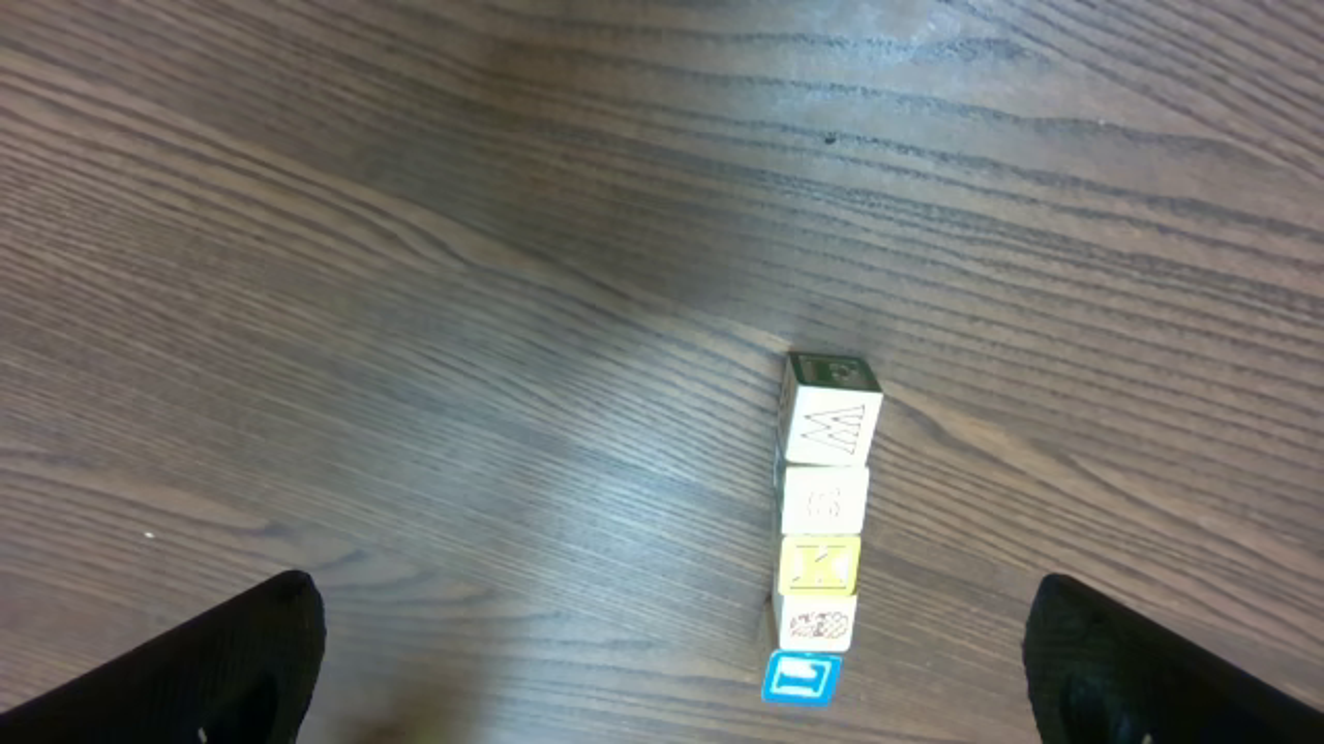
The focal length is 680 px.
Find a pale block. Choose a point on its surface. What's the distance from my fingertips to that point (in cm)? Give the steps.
Where the fingertips would meet: pixel (658, 610), depth ≈ 9.5 cm
Pale block: pixel (830, 383), depth ≈ 23.3 cm
Forward = object depth − fingertip depth = 23.3 − 9.5 = 13.8 cm
Right of the fingertips ≈ 5.8 cm
Down from the fingertips ≈ -3.0 cm
Total distance = √(forward² + right² + down²) = √(13.8² + 5.8² + (-3.0)²) = 15.3 cm
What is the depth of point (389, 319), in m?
0.255
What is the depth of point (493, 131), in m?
0.225
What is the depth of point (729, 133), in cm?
22.3
